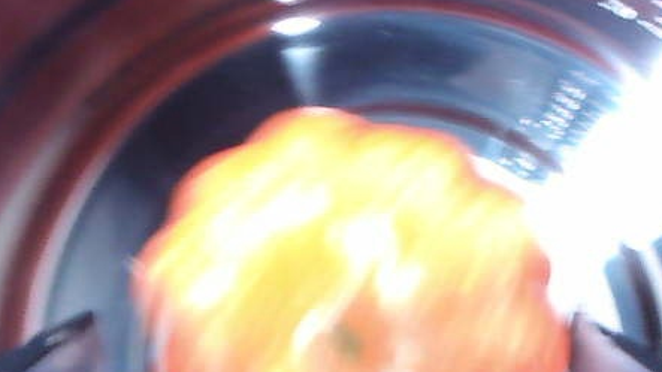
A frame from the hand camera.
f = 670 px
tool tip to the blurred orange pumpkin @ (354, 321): 2.2cm
